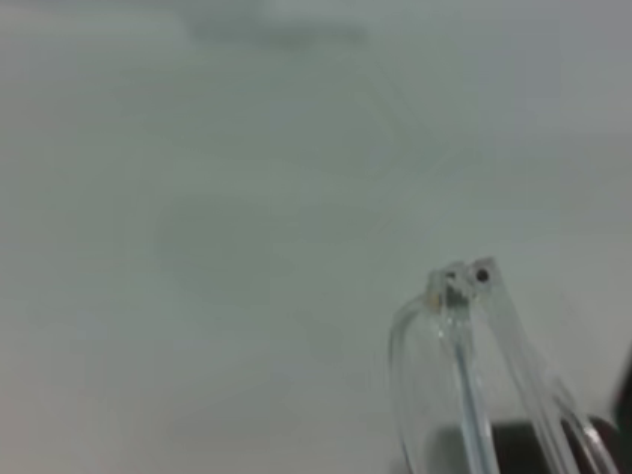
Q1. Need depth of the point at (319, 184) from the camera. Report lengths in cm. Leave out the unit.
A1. 35.9

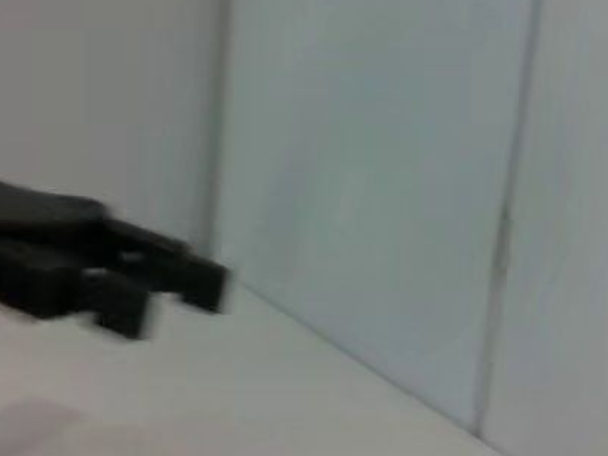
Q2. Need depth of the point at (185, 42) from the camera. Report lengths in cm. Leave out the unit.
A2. 84.8

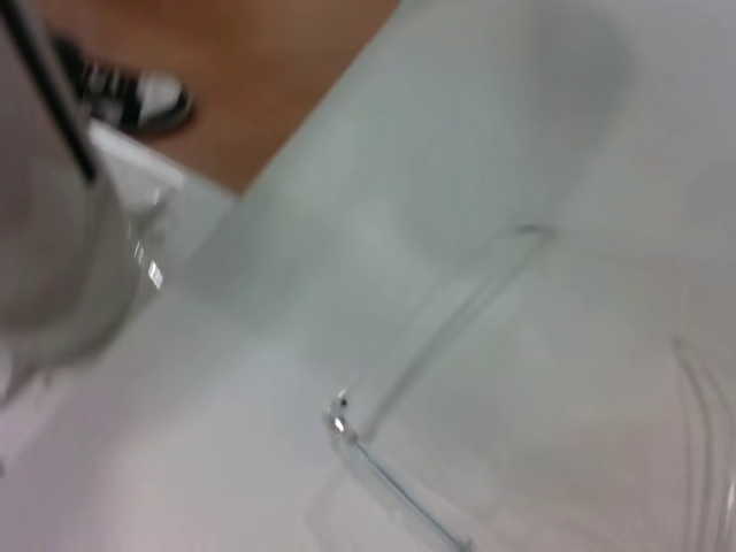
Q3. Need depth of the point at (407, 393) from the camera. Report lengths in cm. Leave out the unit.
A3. 28.3

